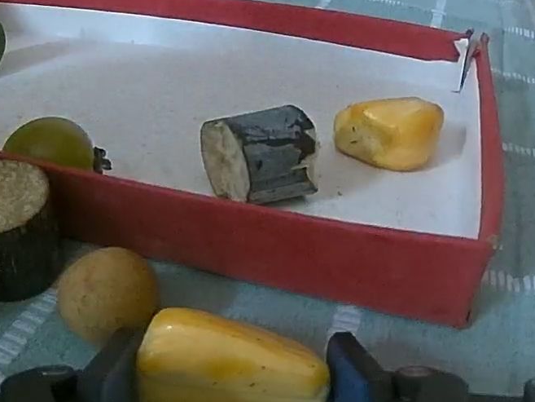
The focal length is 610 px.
### Compared to the yellow fruit at (389,134), is the box at (140,68) more to the left or to the right in this photo?
a) right
b) left
b

### Does the yellow fruit at (389,134) need to move down or up in the image so that it reaches the box at (140,68)?
a) up
b) down
a

### Is the yellow fruit at (389,134) narrow enough to fit between gripper fingers opened all the way to 1.5 cm?
a) Yes
b) No
b

